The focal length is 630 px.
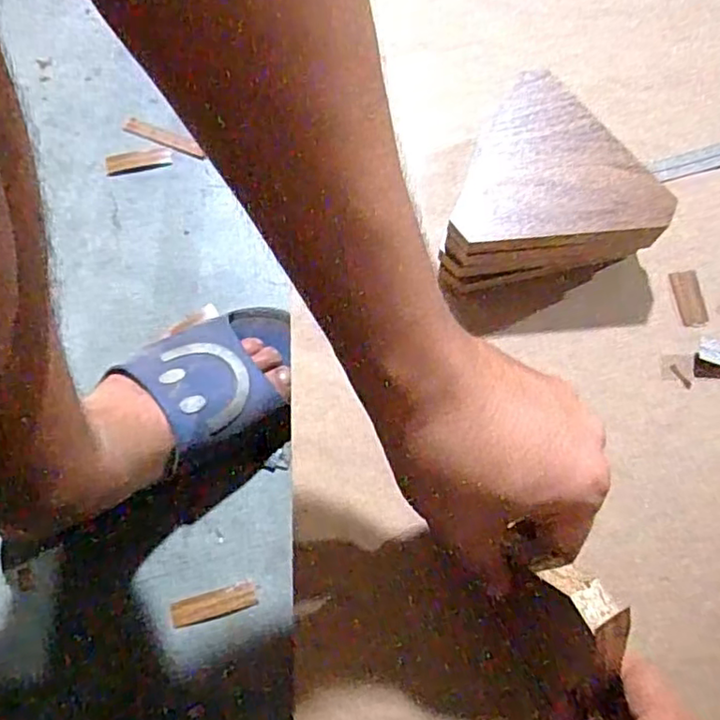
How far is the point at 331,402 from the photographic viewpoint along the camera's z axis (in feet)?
1.418

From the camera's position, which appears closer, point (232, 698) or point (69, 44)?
point (232, 698)

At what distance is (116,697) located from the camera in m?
0.463

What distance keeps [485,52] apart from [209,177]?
0.278m

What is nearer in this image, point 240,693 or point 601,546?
point 601,546

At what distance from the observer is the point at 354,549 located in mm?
402

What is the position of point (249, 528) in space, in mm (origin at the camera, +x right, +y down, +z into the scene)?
(-90, 138, 515)

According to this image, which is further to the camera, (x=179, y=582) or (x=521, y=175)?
(x=179, y=582)

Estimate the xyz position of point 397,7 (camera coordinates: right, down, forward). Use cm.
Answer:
(3.3, -30.6, 54.4)

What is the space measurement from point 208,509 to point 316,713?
200mm

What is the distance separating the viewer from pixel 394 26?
20.85 inches

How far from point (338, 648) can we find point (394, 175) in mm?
290

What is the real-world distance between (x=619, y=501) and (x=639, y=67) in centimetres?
35.0

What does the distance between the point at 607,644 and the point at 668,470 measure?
170mm

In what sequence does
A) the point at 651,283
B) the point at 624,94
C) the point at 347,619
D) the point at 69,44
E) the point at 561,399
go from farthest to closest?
1. the point at 69,44
2. the point at 624,94
3. the point at 651,283
4. the point at 347,619
5. the point at 561,399

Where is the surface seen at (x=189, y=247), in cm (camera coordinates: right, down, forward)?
(-16.2, -10.6, 59.6)

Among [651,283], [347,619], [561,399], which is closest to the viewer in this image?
[561,399]

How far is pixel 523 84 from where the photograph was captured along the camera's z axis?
43.7 centimetres

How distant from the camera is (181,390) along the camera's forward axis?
483 mm

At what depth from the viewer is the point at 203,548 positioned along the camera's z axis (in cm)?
50.9

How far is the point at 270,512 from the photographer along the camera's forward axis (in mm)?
518

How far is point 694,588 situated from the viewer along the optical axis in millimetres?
392

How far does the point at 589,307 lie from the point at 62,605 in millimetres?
454
